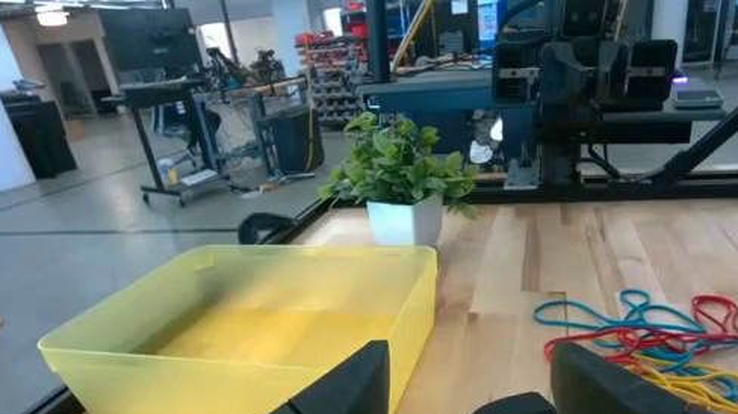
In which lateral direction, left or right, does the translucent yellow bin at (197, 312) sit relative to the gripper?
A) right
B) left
B)
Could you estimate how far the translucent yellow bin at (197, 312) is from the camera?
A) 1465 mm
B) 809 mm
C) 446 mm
C)
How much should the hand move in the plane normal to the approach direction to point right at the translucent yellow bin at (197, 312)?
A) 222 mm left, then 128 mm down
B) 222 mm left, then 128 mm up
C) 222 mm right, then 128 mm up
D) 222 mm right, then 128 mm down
A)
